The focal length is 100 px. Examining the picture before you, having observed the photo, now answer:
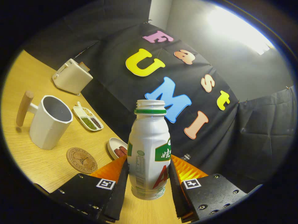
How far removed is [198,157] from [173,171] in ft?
2.91

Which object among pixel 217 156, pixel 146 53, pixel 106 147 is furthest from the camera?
pixel 146 53

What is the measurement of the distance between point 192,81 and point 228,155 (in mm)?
854

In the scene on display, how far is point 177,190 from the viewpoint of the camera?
0.06 meters

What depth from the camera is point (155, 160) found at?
0.320ft

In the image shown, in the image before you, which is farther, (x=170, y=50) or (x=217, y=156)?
(x=170, y=50)

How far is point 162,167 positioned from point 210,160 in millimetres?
879

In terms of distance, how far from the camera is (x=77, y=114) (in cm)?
38.0

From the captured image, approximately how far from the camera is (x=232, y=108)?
88.6 centimetres

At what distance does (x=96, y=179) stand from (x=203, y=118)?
3.227ft

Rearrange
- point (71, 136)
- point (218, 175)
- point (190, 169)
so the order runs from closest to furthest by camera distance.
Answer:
point (218, 175), point (190, 169), point (71, 136)

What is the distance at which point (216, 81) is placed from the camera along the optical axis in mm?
905

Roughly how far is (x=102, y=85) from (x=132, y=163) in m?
0.88

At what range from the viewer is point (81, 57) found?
0.81 metres

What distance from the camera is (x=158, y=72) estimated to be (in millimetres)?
864

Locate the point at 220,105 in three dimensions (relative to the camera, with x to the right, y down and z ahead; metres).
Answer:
(0.746, -0.082, 0.880)

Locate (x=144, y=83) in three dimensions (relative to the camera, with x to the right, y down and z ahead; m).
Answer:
(-0.044, -0.280, 0.842)

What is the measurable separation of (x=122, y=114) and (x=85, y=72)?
0.47 m

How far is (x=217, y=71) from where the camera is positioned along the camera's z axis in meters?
0.92

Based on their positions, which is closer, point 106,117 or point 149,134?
point 149,134

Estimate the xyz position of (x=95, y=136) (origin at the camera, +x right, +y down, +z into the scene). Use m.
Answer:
(-0.234, 0.120, 0.392)

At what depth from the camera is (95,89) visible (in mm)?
801

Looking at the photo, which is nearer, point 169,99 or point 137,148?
point 137,148
